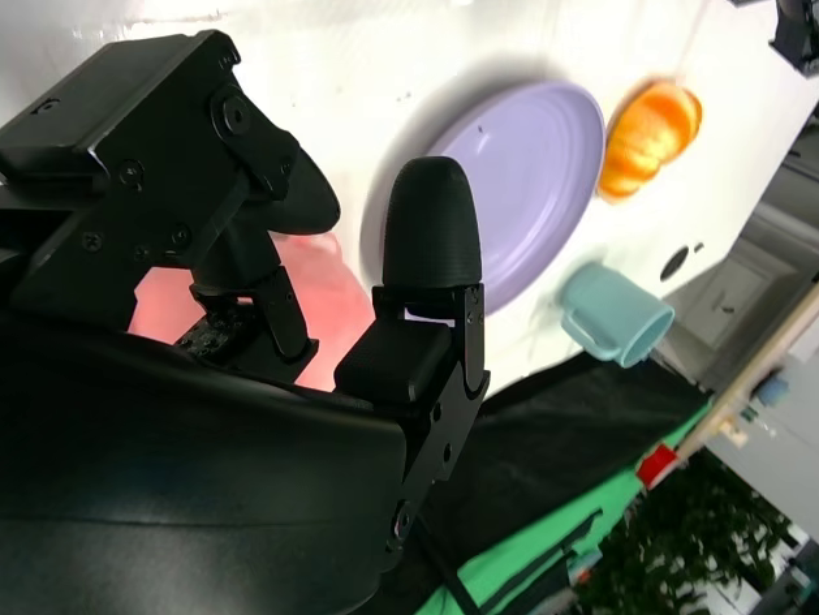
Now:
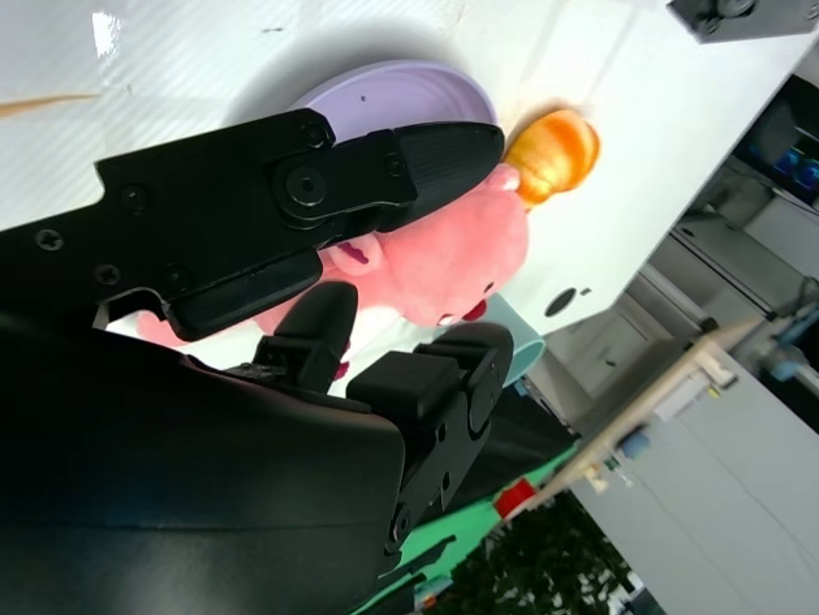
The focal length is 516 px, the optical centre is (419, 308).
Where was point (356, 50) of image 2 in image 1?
[470, 90]
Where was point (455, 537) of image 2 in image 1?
[601, 510]
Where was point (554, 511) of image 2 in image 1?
[690, 472]
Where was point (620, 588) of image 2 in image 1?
[781, 543]
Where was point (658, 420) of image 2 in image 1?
[794, 360]
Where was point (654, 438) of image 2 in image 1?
[793, 380]
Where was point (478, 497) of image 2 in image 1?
[619, 467]
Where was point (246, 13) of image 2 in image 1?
[383, 89]
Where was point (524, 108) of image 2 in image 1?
[621, 93]
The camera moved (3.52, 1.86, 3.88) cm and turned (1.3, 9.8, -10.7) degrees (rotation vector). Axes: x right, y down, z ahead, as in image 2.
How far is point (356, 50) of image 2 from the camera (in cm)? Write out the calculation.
In image 1: (470, 90)
Lens distortion: small
Corrected for the turn = (470, 90) rotated by (-1.3, -9.8, 10.7) degrees = (420, 110)
Shift in x = 420 - 356 = 64 px
Pixels from centre = 420 - 419 = 1 px
Depth = (focal length * move right - pixels from centre * move ahead) / shift = (516 * 3.52 - 1 * 3.88) / 64 = (1816.32 - 3.88) / 64 = 1812.44 / 64 = 28.3 cm
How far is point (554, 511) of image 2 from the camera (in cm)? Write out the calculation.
In image 1: (690, 472)
Lens distortion: small
Corrected for the turn = (690, 472) rotated by (-1.3, -9.8, 10.7) degrees = (555, 511)
Shift in x = 555 - 554 = 1 px, too small to triangulate
Depth by eye ~ 471.1 cm
